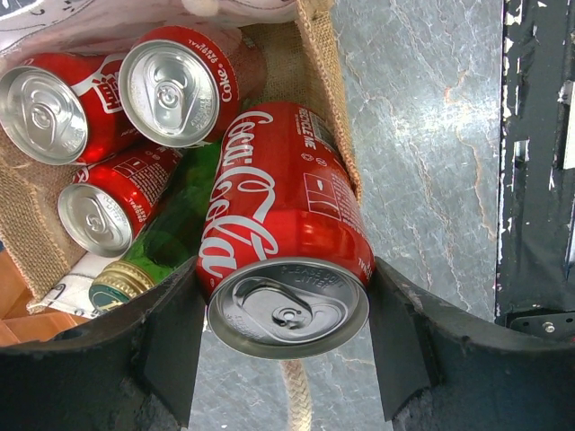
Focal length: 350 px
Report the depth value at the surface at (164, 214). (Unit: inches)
Approx. 7.5 inches.

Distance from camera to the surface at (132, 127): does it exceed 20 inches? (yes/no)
No.

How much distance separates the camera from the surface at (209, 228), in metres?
Approx. 0.121 metres.

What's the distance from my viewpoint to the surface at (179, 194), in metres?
Approx. 0.202 metres.

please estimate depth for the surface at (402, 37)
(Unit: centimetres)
Approx. 25.6 centimetres.

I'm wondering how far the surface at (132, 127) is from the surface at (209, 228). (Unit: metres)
Approx. 0.137 metres.

